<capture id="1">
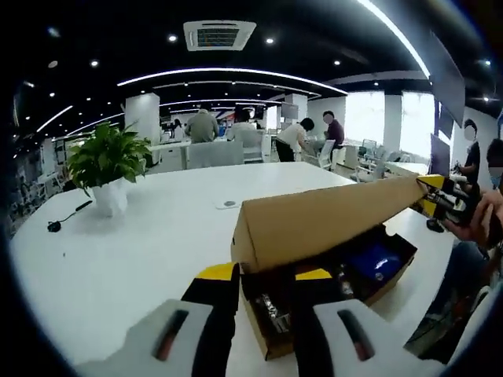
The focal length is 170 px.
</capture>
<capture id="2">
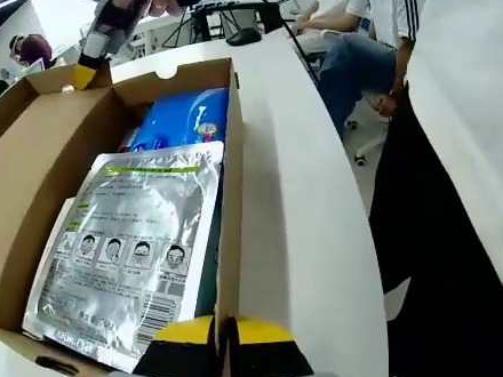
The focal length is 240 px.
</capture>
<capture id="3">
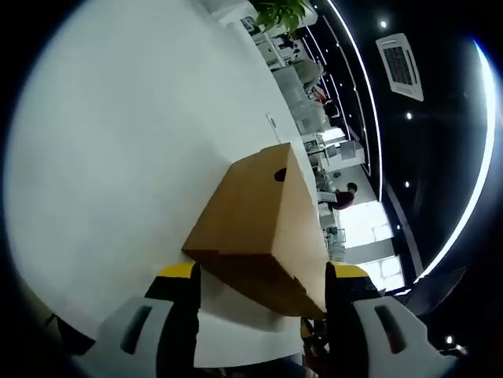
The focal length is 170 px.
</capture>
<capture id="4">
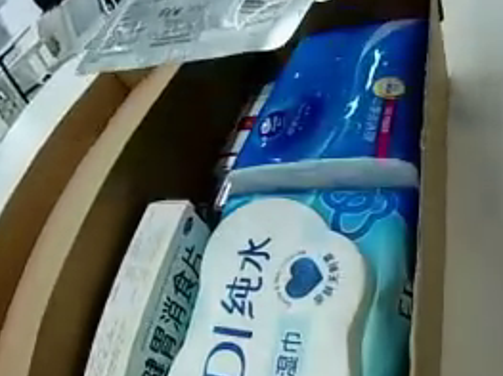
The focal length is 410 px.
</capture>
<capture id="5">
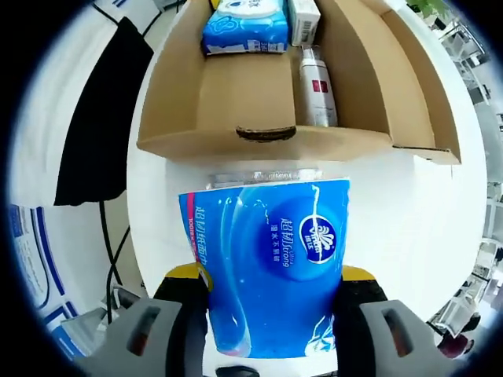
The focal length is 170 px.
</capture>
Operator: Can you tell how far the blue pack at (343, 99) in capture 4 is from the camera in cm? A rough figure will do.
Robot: 20 centimeters
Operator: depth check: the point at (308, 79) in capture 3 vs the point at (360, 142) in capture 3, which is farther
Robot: the point at (360, 142) in capture 3
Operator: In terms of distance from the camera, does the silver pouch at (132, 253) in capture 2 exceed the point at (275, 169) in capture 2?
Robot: no
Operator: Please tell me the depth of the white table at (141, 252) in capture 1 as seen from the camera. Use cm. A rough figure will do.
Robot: 31 centimeters
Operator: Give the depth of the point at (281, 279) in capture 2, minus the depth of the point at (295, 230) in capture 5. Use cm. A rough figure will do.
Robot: 11 centimeters
